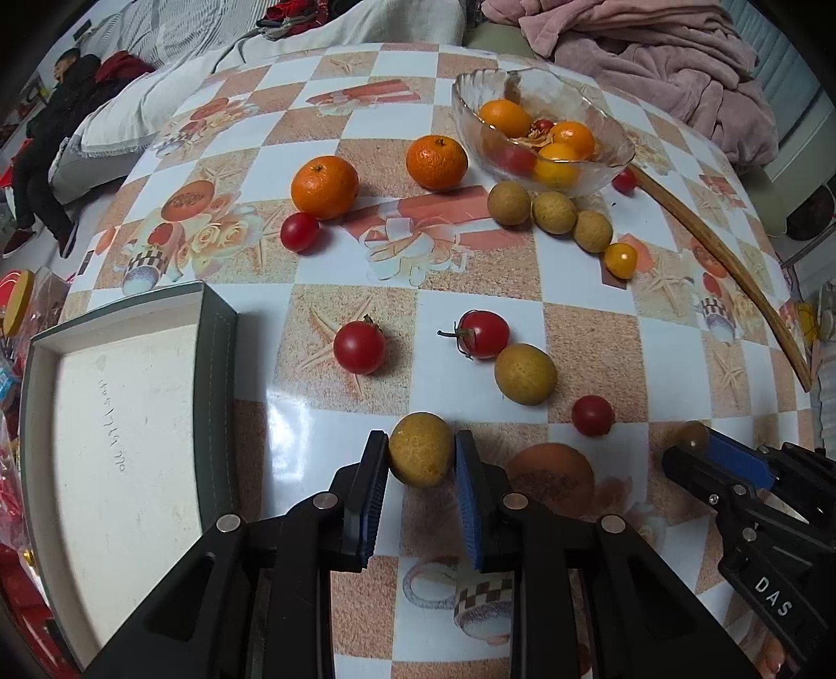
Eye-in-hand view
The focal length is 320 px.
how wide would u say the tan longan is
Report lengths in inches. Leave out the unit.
0.9
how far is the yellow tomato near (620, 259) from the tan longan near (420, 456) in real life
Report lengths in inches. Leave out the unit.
6.1
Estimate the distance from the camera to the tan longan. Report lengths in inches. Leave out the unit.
4.1
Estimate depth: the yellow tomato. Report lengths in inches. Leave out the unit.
6.1
